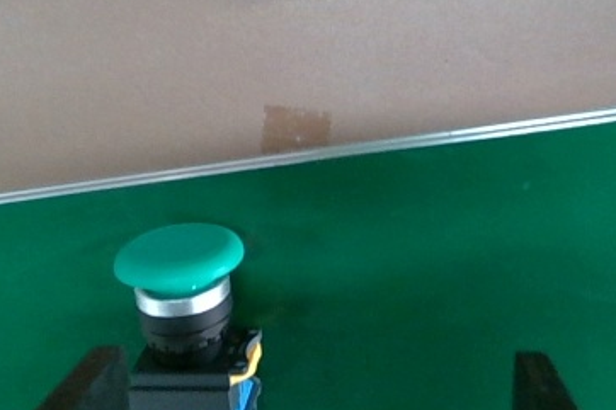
### Which side should I shove the green-capped button at x=174, y=261 from, left or right, so it slides out of the frame across the more distant side edge?
A: right
B: left
B

### If you stood in front of the camera, facing it, which way, right or left, would you turn your head to look straight at the green-capped button at x=174, y=261?
A: right
B: left
A

